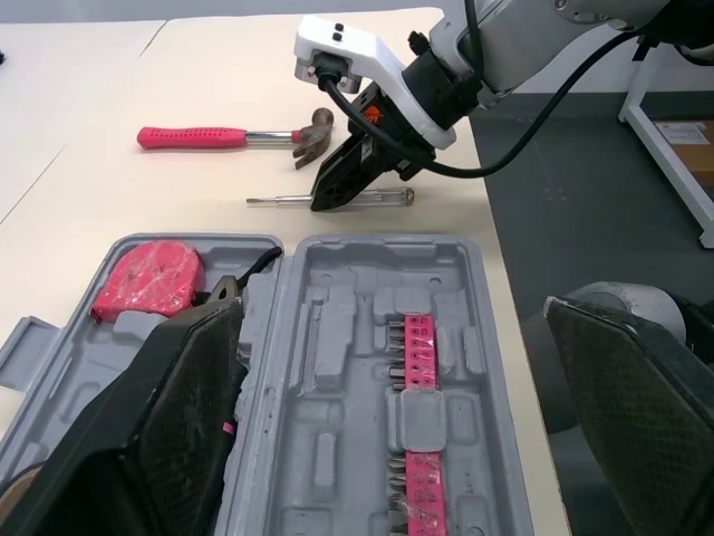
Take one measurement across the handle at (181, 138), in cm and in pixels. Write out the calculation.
Actual size ≈ 10.1 cm
Edges: (137, 138), (245, 138)
Size in the image = 245 - 137 = 108 px
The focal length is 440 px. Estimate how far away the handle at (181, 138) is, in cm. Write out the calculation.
Distance from the camera = focal length * actual size / size in the image = 440 * 10.1 / 108 = 41.1 cm
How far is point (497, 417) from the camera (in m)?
0.215
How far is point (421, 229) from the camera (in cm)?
31.8
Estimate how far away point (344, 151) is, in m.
0.308
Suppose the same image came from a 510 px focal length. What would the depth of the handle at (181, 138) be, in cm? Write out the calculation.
Distance from the camera = focal length * actual size / size in the image = 510 * 10.1 / 108 = 47.7 cm
